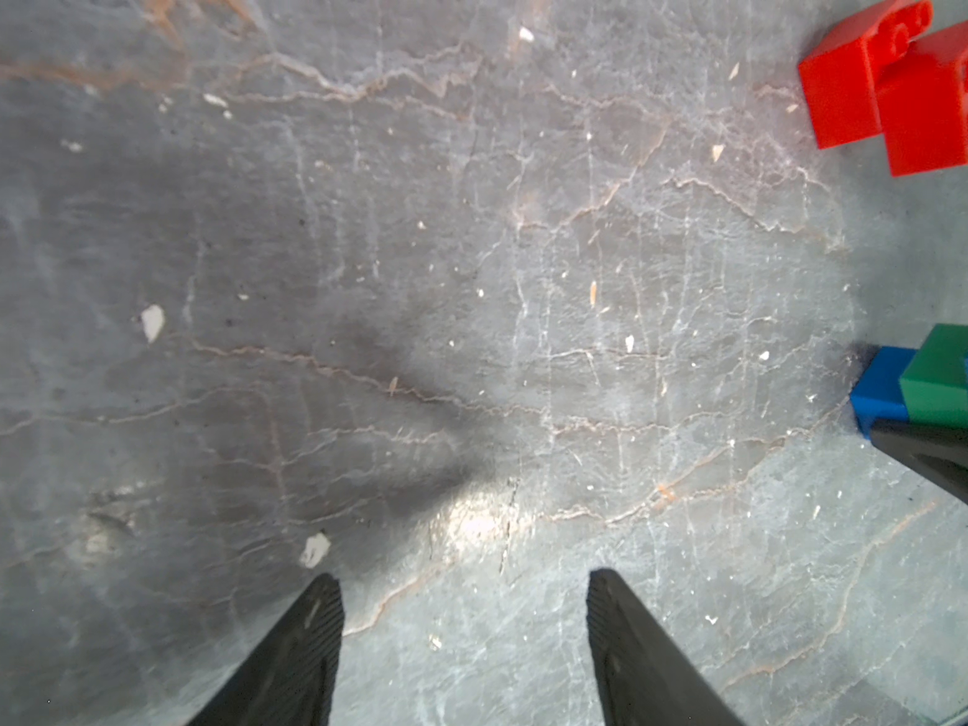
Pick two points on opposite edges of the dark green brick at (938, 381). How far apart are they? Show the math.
True span ≈ 4.1 cm
Edge pixels: (935, 424), (942, 325)
Apparent span = √((942 − 935)² + (424 − 325)²) = 99 px
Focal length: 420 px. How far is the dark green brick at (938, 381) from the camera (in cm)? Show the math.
Depth = focal length × true span / apparent span = 420 × 4.1 / 99 = 17.4 cm
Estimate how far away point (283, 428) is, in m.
0.10
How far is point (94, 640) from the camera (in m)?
0.09
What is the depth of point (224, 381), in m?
0.09
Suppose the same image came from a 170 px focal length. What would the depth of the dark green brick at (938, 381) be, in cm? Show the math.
Depth = focal length × true span / apparent span = 170 × 4.1 / 99 = 7.0 cm
